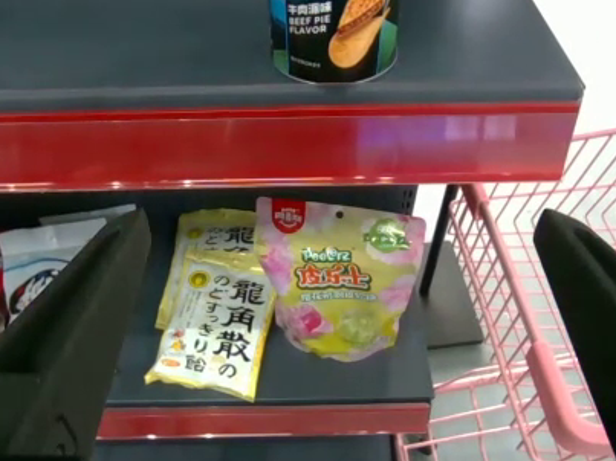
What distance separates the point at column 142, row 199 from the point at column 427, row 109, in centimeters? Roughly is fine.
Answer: About 55 centimeters apart.
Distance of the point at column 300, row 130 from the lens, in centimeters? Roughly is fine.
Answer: Roughly 27 centimeters from the viewpoint.
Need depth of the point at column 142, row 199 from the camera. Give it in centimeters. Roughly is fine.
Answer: 72 centimeters, roughly.
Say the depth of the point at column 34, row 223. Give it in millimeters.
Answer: Roughly 720 millimeters.
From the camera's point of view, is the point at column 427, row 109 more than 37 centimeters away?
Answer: no
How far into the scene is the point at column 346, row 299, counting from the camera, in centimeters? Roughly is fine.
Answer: About 55 centimeters from the camera.
